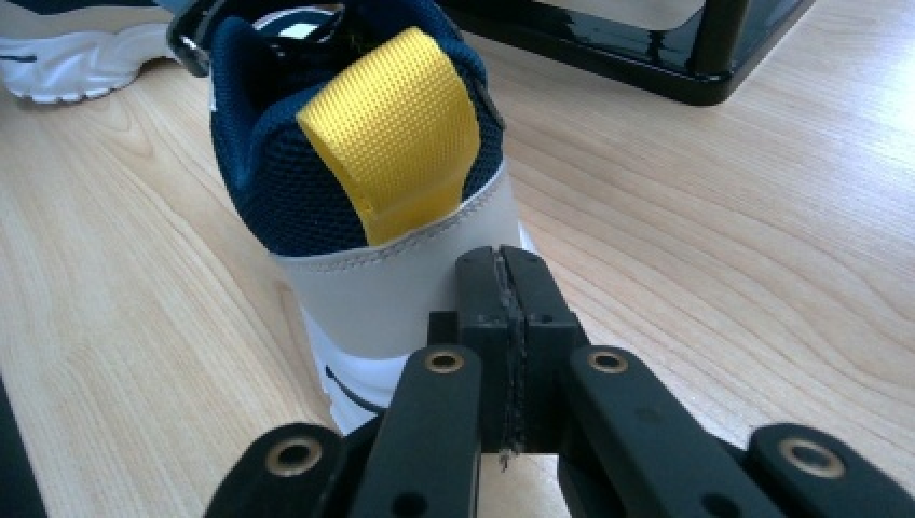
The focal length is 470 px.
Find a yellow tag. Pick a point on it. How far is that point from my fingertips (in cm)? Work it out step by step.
Where the fingertips would meet: pixel (493, 294), depth ≈ 11.2 cm
Yellow tag: pixel (389, 124), depth ≈ 7.8 cm
Ahead = object depth - fingertip depth = 7.8 - 11.2 = -3.4 cm
Right of the fingertips ≈ -2.0 cm
Down from the fingertips ≈ -3.1 cm
Straight-line distance = √(ahead² + right² + down²) = √((-3.4)² + (-2.0)² + (-3.1)²) = 5.0 cm
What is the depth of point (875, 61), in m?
0.212
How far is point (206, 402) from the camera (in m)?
0.164
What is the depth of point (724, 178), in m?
0.186
